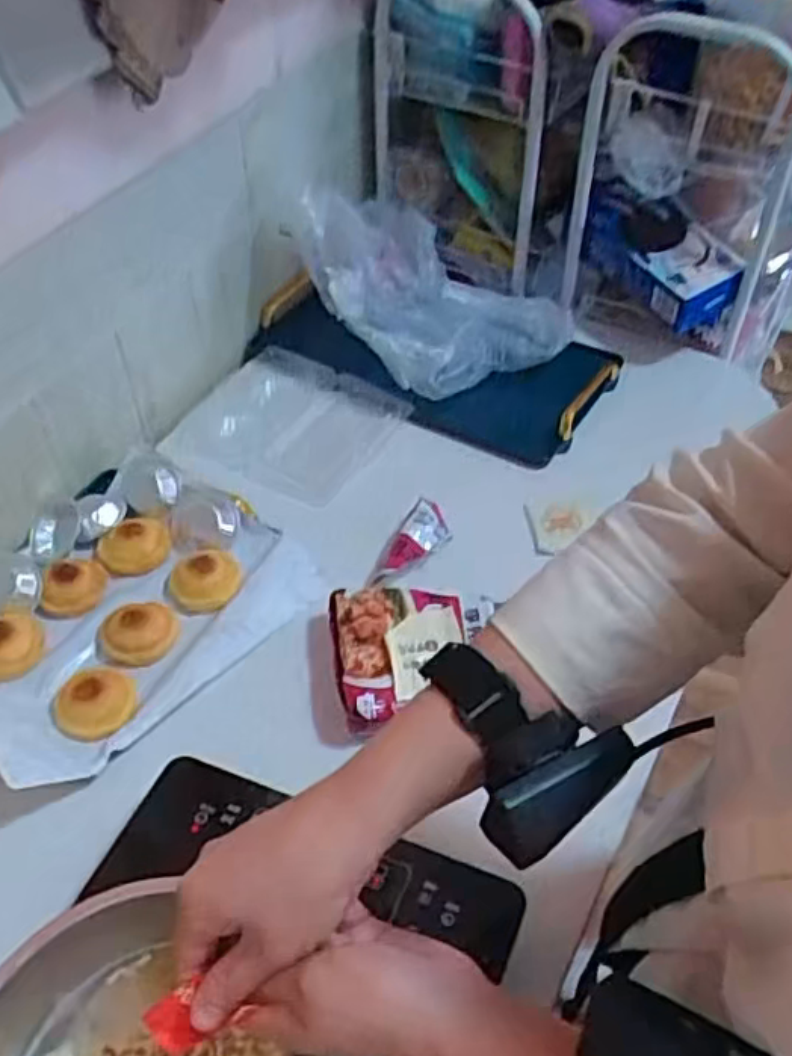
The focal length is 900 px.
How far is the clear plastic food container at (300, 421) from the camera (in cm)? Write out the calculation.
Opposite edges: (163, 450), (407, 413)
Actual size ≈ 26.8 cm
Size in the image = √((407 - 163)² + (450 - 413)²) = 247 px
Depth = focal length × actual size / size in the image = 900 × 26.8 / 247 = 97.7 cm
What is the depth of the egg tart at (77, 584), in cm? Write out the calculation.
Opposite edges: (41, 587), (106, 587)
Actual size ≈ 5.9 cm
Size in the image = 106 - 41 = 65 px
Depth = focal length × actual size / size in the image = 900 × 5.9 / 65 = 81.7 cm
